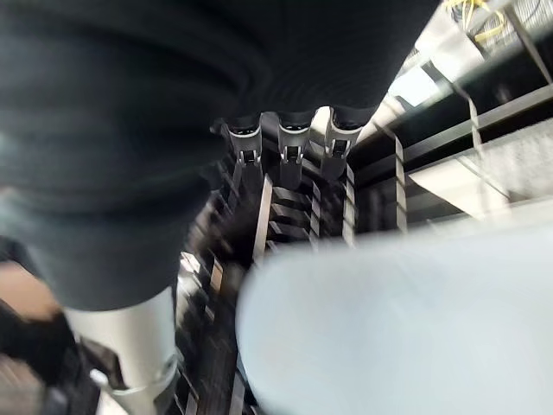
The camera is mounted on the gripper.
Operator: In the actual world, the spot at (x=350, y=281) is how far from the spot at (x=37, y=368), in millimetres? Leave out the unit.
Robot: 168
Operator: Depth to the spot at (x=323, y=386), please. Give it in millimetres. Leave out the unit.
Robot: 96
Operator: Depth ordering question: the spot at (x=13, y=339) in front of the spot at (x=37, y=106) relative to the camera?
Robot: nope
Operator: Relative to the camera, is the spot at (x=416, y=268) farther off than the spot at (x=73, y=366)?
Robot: nope
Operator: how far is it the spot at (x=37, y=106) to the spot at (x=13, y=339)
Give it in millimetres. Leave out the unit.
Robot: 159
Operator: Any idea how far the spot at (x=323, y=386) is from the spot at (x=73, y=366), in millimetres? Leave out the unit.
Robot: 140
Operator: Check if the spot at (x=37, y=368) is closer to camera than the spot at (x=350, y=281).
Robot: nope
